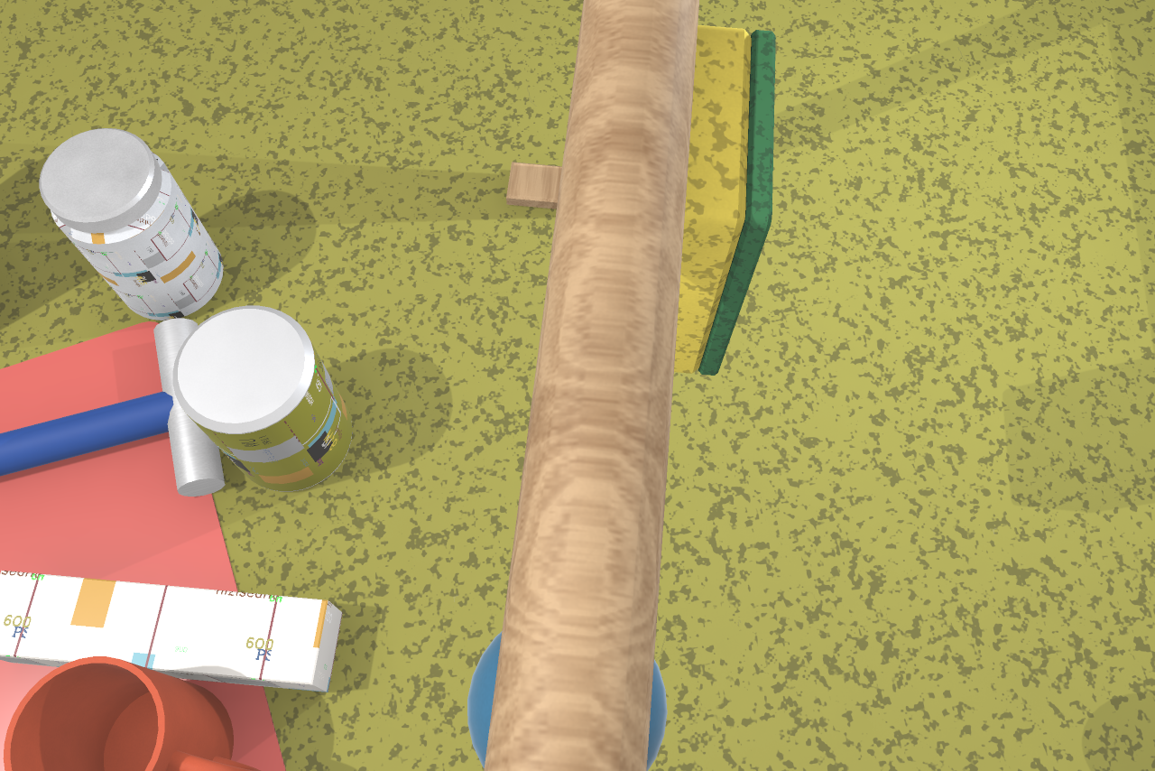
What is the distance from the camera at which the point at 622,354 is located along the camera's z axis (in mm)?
184

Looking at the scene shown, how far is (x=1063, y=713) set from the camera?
0.558 metres

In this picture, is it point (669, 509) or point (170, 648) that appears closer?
point (170, 648)

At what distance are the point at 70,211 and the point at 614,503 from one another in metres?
0.475

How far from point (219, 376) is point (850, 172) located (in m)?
0.449

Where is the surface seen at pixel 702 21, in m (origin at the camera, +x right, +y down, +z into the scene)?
(0.096, -0.279, 0.754)

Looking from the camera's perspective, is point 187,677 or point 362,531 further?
point 362,531

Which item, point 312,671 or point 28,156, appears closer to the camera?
point 312,671

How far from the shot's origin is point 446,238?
0.675 meters

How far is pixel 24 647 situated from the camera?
52.5 centimetres

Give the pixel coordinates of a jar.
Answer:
(132, 222)

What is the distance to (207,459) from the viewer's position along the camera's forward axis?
23.00 inches

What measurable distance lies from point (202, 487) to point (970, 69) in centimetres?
61.7

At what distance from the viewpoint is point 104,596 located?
0.536 metres

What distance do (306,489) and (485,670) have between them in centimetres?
42.6

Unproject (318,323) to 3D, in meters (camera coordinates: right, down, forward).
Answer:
(-0.171, -0.041, 0.648)

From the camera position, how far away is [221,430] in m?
0.505

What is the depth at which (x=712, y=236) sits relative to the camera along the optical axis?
23.3 centimetres

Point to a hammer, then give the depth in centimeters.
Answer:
(126, 428), 59.3 centimeters
